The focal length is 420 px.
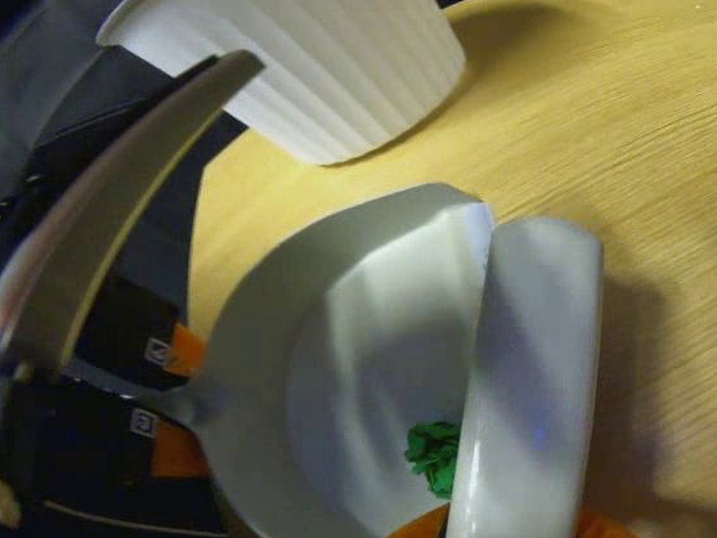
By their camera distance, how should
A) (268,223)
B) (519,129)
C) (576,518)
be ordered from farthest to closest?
(268,223) > (519,129) > (576,518)

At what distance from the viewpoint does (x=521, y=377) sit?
0.326ft

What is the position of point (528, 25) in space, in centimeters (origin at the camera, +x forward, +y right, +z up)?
(32.1, 13.8, 28.6)

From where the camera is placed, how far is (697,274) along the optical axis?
149mm

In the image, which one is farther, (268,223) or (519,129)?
(268,223)

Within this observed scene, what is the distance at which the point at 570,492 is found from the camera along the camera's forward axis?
0.272 ft

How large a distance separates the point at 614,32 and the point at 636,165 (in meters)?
0.191

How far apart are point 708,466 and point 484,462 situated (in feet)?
0.393

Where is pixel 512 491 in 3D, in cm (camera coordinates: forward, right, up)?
(8.7, 3.7, -6.6)

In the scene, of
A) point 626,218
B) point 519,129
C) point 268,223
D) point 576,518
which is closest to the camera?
point 576,518

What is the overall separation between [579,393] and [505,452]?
0.028 m

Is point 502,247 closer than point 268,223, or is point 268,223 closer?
point 502,247

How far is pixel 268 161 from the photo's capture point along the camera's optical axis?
0.437 meters

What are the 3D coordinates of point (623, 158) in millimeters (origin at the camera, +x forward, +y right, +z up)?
(201, 150, 82)

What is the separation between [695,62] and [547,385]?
1.025ft

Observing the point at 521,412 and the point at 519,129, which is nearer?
the point at 521,412

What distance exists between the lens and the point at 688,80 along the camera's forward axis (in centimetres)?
19.6

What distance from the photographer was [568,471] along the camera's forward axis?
0.279 ft

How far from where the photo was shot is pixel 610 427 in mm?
144

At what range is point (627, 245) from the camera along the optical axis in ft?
0.585

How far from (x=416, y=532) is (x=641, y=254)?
0.179 meters

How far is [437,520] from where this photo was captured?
110mm

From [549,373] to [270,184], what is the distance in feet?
1.195
